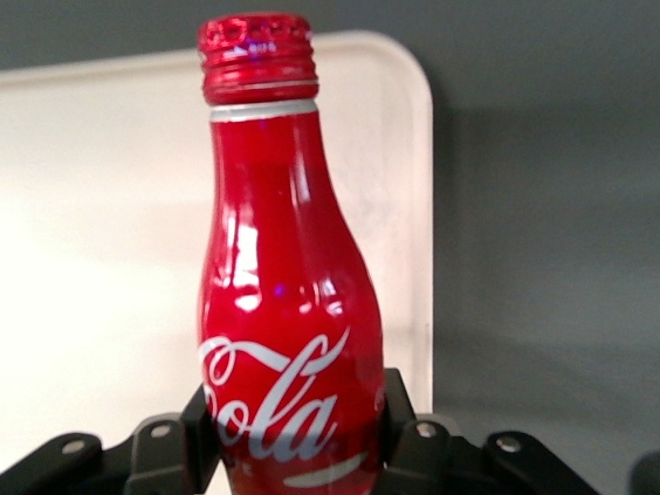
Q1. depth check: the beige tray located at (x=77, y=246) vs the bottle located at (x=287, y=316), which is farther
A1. beige tray

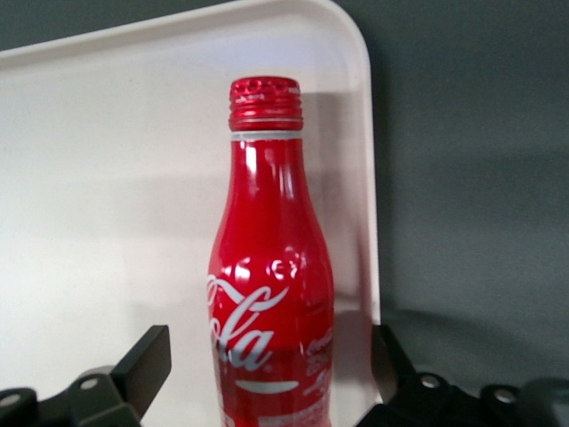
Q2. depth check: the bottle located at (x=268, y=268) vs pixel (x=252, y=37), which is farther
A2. pixel (x=252, y=37)

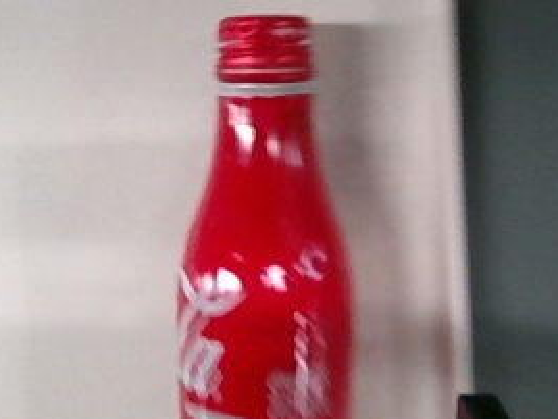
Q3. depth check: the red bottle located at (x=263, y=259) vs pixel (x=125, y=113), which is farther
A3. pixel (x=125, y=113)

